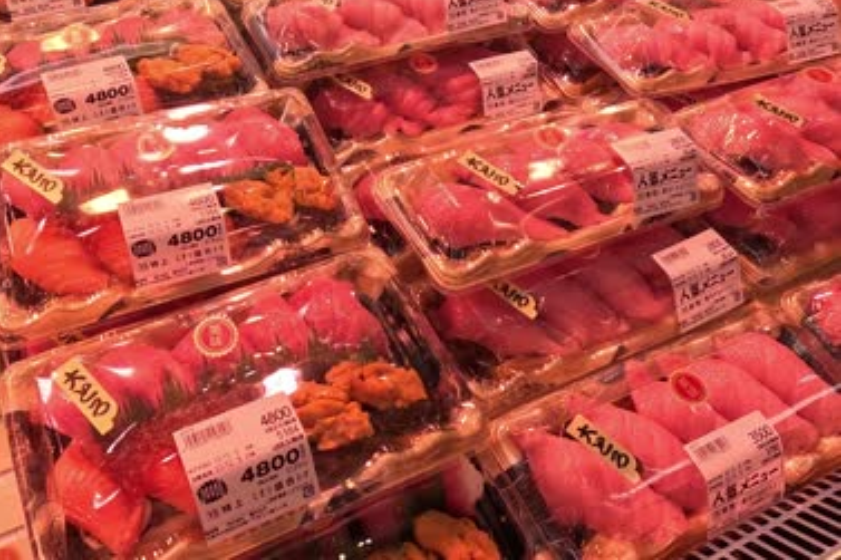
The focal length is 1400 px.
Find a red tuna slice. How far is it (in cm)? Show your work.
Pixel: (596, 491)
Opposite edges: (516, 440), (677, 536)
Apparent size = √((677 - 516)² + (536 - 440)²) = 187 px
Actual size ≈ 9.6 cm
Distance = focal length · actual size / apparent size = 1400 · 9.6 / 187 = 71.9 cm
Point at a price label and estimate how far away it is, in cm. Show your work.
Pixel: (248, 467)
Opposite edges: (199, 514), (300, 420)
Apparent size = √((300 - 199)² + (514 - 420)²) = 138 px
Actual size ≈ 6.5 cm
Distance = focal length · actual size / apparent size = 1400 · 6.5 / 138 = 65.9 cm
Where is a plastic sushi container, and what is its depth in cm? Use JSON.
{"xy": [155, 210], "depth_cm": 76.3}
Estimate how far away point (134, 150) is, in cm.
81.7
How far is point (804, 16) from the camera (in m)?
0.973
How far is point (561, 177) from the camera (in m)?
0.843
